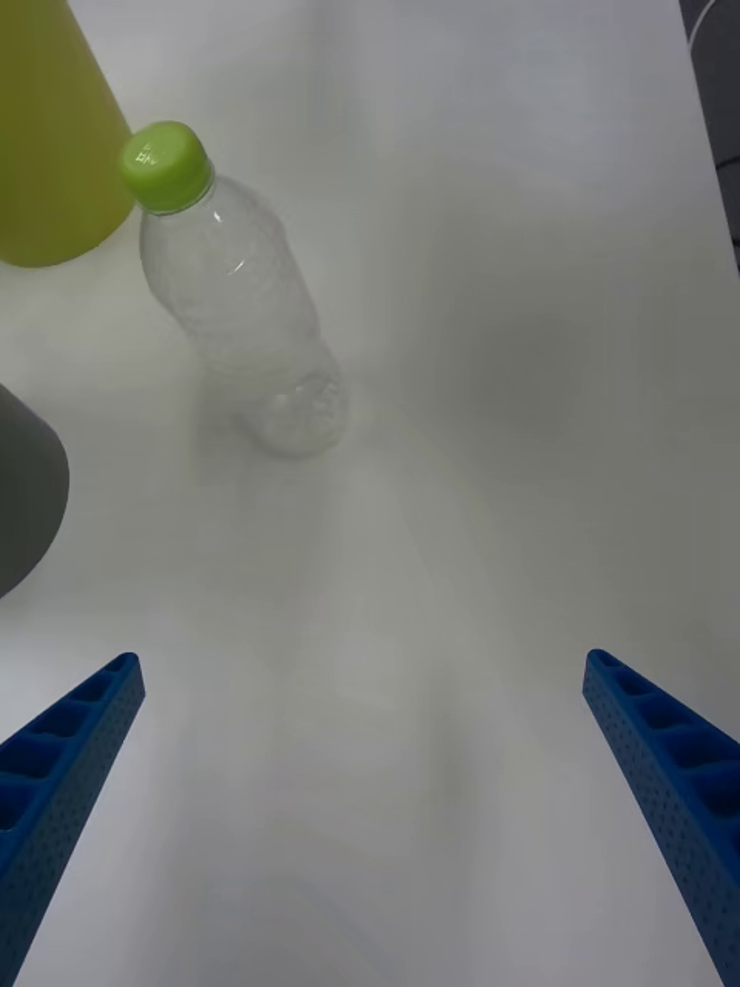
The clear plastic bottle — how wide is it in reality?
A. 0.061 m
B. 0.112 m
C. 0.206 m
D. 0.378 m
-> A. 0.061 m
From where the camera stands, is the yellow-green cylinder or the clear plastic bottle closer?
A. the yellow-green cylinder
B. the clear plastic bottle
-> B. the clear plastic bottle
